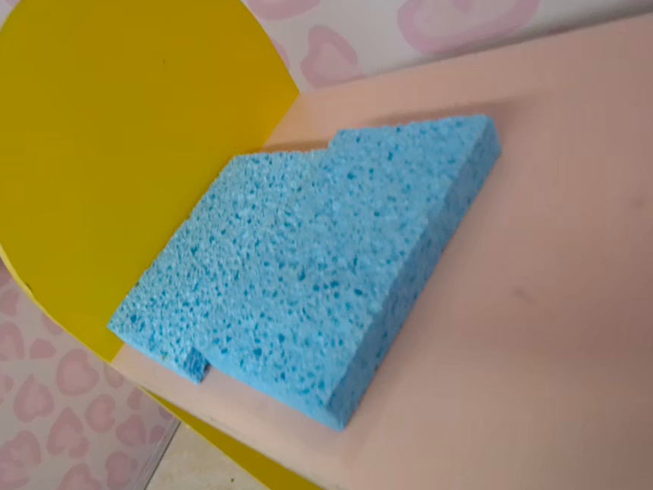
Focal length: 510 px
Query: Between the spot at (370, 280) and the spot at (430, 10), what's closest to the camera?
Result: The spot at (370, 280)
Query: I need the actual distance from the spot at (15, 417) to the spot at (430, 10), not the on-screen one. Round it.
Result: 72 centimeters
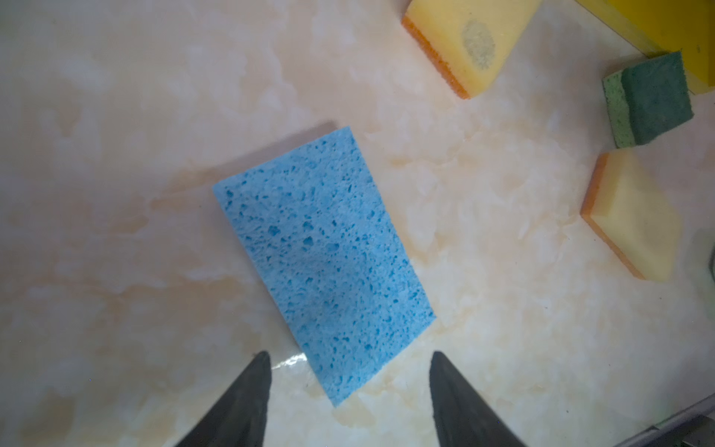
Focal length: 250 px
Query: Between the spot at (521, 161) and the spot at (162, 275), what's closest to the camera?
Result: The spot at (162, 275)
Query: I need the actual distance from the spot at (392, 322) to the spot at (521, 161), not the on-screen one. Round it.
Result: 16 centimeters
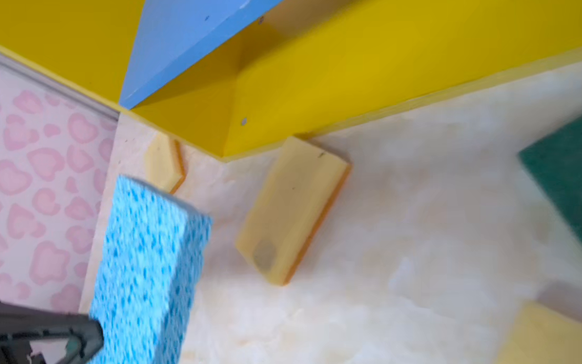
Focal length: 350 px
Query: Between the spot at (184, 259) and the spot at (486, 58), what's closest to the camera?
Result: The spot at (184, 259)
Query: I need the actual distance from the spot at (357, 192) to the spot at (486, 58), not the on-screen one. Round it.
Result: 11 centimeters
